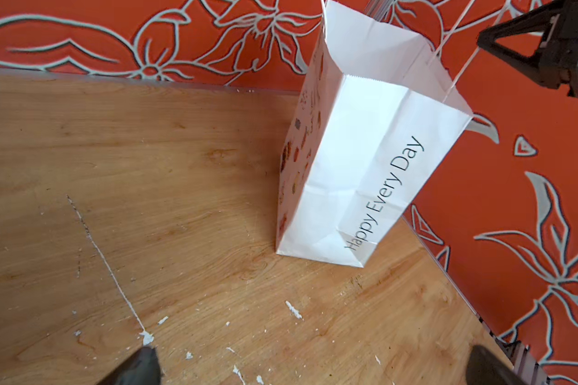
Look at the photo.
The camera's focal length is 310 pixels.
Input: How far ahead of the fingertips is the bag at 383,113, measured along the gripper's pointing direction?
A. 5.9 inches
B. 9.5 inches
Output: B
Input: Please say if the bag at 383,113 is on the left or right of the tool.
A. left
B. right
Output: B
